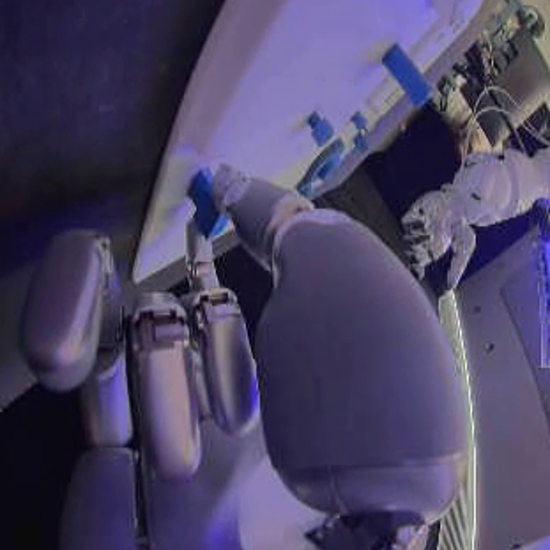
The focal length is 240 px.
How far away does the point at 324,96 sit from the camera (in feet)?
0.389

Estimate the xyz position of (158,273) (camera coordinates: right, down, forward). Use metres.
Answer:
(-0.097, -0.001, 0.183)

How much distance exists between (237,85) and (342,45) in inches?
2.21

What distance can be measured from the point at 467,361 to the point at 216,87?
2527mm

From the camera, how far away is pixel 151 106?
7.2cm

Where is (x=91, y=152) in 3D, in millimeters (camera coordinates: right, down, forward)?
(-65, -35, 65)

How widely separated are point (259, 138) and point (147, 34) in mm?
66

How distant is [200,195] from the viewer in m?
0.113

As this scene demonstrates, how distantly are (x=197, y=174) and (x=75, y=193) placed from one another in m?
0.059

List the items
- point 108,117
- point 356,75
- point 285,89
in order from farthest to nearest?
1. point 356,75
2. point 285,89
3. point 108,117

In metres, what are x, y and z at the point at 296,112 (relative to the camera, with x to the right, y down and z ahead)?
(0.012, -0.067, 0.112)

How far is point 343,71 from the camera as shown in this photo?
10.8 centimetres

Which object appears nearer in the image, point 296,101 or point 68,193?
point 68,193

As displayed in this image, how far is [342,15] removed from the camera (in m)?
0.068

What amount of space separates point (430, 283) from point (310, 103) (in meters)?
2.937

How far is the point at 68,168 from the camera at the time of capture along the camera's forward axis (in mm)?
61

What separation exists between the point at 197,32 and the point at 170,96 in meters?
0.022

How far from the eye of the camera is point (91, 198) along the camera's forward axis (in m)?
0.079

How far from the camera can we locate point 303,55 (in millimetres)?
76

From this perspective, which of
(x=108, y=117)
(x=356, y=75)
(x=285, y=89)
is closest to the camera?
(x=108, y=117)

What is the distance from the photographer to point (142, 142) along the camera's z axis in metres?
0.081

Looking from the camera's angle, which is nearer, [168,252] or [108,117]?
[108,117]
